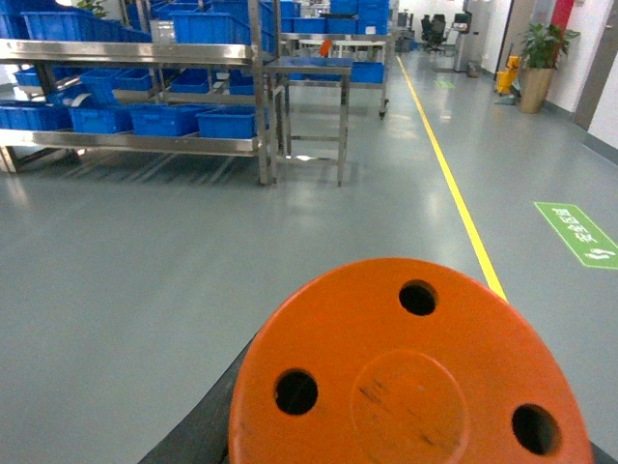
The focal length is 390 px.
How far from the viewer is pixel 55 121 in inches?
103.89

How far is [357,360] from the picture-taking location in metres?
0.078

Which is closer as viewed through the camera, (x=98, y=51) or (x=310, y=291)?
(x=310, y=291)

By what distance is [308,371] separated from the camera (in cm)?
7.7

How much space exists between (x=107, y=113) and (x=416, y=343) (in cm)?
297.9

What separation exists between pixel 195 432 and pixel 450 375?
0.172ft

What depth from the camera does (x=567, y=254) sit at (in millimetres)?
2018

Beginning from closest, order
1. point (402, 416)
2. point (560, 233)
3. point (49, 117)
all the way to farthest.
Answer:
point (402, 416), point (560, 233), point (49, 117)

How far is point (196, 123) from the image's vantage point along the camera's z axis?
9.123ft

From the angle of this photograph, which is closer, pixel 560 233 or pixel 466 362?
pixel 466 362

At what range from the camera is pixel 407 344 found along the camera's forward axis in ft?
0.262

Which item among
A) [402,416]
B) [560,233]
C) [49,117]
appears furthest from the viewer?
[49,117]

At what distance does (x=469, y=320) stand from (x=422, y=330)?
1.0 cm

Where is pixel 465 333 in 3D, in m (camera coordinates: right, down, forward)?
(0.031, 0.019, 0.080)

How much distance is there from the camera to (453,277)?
86 mm

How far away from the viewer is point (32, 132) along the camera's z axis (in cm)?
257.7

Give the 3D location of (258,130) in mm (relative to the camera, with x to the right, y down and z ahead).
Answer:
(-372, -727, 2531)

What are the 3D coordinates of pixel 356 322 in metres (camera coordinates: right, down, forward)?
(0.009, 0.017, 0.083)

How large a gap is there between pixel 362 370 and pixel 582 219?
2808mm

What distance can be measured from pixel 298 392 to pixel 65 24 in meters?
2.891

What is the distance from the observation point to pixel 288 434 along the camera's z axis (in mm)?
71

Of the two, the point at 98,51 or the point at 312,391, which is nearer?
the point at 312,391

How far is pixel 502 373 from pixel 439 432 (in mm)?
18
